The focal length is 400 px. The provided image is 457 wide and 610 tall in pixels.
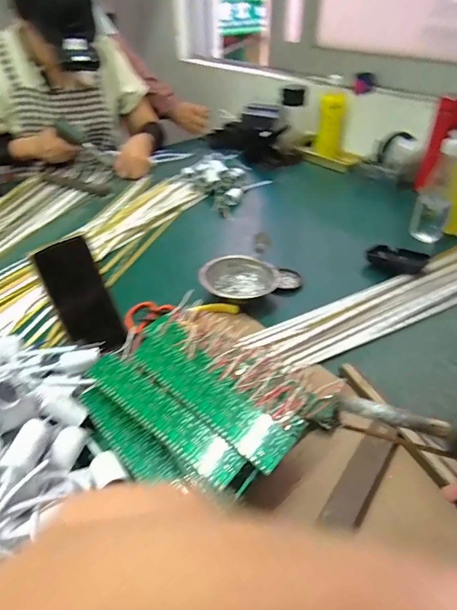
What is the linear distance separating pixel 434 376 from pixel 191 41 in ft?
4.646

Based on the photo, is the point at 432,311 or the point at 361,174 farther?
the point at 361,174

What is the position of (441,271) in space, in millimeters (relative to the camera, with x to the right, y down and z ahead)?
(357, -56, 673)

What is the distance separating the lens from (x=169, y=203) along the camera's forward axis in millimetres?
907

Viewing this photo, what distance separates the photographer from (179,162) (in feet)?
3.772

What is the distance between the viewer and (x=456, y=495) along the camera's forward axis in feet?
0.972

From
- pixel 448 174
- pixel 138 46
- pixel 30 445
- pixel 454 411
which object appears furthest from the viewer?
pixel 138 46

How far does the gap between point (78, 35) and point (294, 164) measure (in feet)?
1.927

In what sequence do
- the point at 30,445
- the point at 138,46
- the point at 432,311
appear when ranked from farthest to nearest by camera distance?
1. the point at 138,46
2. the point at 432,311
3. the point at 30,445

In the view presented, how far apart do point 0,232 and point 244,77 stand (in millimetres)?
929

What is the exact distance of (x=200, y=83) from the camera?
1.439 meters

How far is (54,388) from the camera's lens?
0.484 m

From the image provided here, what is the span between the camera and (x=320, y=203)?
1046mm

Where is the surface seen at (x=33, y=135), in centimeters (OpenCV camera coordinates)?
(-48.9, -42.6, 100.8)

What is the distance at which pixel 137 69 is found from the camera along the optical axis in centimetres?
114.7

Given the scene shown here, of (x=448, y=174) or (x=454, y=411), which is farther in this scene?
(x=448, y=174)

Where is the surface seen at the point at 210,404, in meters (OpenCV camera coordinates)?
(-0.017, 0.096, 0.385)

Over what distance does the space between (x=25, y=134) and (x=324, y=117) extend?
0.767m

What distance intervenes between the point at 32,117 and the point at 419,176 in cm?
94.9

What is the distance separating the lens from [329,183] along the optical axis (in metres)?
1.011

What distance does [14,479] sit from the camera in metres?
0.339

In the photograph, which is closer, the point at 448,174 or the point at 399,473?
the point at 399,473

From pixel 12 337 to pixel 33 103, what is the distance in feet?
2.487
